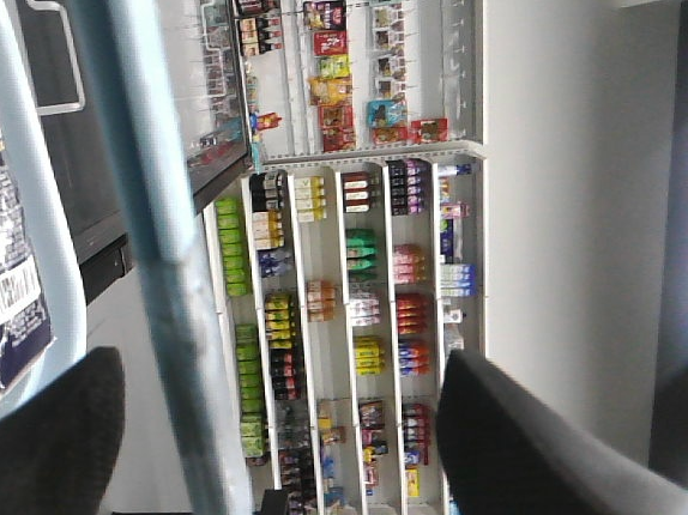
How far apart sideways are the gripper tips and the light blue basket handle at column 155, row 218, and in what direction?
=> left 1.8 centimeters
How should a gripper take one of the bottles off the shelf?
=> Grip it gently around the body, avoiding its neighbours
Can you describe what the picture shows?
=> A sideways view of store shelves stocked with colourful drinks and hanging snack bags, with blurry pale blue bars and dark gripper fingers in the foreground.
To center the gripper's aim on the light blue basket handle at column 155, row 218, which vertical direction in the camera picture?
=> up
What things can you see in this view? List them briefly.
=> Shelves, bottles, snack bags, pale blue bars, dark gripper fingers
